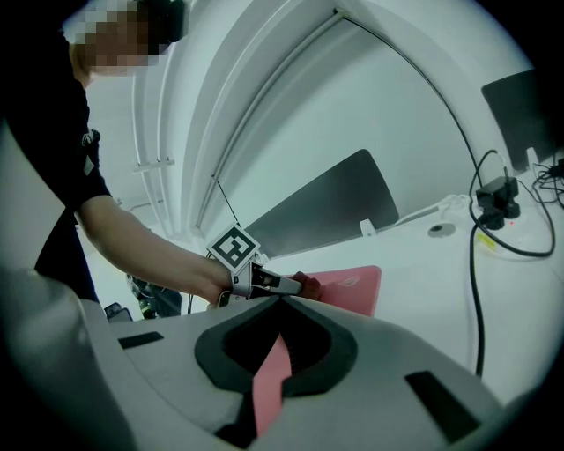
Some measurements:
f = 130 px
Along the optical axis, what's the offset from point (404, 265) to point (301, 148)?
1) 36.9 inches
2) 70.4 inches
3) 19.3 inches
3) 19.3 inches
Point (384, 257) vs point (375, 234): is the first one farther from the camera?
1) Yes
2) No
2) No
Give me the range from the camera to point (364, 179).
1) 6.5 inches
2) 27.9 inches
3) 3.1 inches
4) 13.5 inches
4) 13.5 inches
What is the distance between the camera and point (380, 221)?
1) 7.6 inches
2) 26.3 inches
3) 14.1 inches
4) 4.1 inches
3) 14.1 inches
